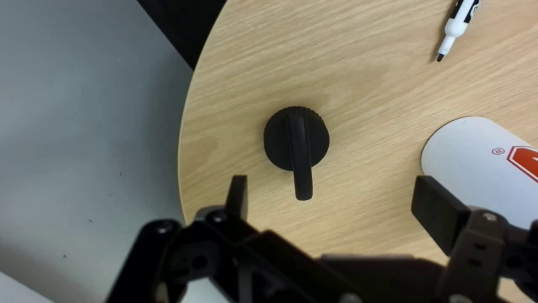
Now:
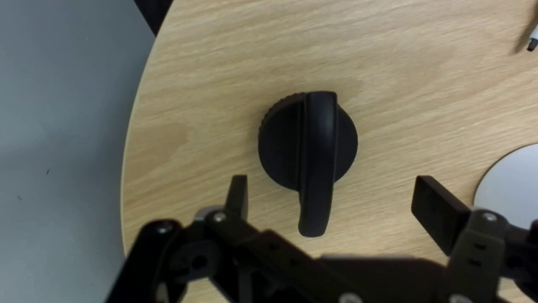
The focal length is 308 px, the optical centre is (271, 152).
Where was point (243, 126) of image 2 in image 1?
[252, 133]
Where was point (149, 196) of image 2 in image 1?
[197, 184]
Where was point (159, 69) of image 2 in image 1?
[194, 105]
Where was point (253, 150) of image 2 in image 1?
[261, 147]
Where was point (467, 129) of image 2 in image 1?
[407, 115]
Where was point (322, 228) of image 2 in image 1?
[310, 195]
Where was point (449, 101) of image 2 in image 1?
[391, 98]
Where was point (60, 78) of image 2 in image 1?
[110, 100]
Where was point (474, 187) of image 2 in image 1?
[419, 153]
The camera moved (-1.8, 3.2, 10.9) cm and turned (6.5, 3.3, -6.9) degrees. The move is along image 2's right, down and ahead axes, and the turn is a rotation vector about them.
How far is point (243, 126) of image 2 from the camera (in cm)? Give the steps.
Same point in image 1: (252, 133)
Lens distortion: small
Corrected for the turn = (252, 133) rotated by (-6.5, -3.3, 6.9) degrees = (234, 165)
Disparity in y = 165 − 126 = 39 px
Pixels from centre = 165 − 152 = 13 px
Depth = (focal length × move down − pixels from centre × move ahead) ÷ disparity = (308 × 3.2 − 13 × 10.9) ÷ 39 = (985.6 − 141.7) ÷ 39 = 843.9 ÷ 39 = 21.6 cm
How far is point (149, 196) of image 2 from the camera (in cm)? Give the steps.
Same point in image 1: (197, 184)
Lens distortion: small
Corrected for the turn = (197, 184) rotated by (-6.5, -3.3, 6.9) degrees = (171, 210)
Disparity in x = 171 − 149 = 22 px
Pixels from centre = 171 − 271 = -100 px
Depth = (focal length × move right − pixels from centre × move ahead) ÷ disparity = (308 × (-1.8) − (-100) × 10.9) ÷ 22 = (-554.4 − (-1090)) ÷ 22 = 535.6 ÷ 22 = 24.3 cm
